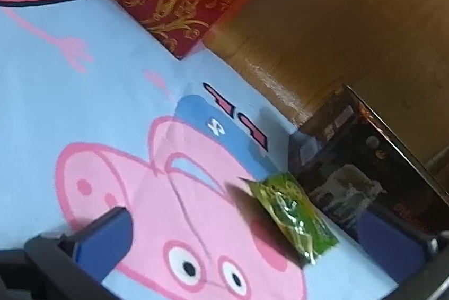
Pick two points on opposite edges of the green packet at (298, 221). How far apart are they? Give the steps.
Physical size ≈ 6.6 cm
Endpoints: (266, 177), (323, 254)
Size in the image = √((323 − 266)² + (254 − 177)²) = 96 px
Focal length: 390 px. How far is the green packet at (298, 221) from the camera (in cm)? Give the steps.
Depth = focal length × physical size ÷ size in the image = 390 × 6.6 ÷ 96 = 26.8 cm
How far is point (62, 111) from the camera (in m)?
0.174
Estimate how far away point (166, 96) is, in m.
0.267
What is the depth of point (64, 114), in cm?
17.3
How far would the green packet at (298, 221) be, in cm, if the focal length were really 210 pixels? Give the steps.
Depth = focal length × physical size ÷ size in the image = 210 × 6.6 ÷ 96 = 14.4 cm
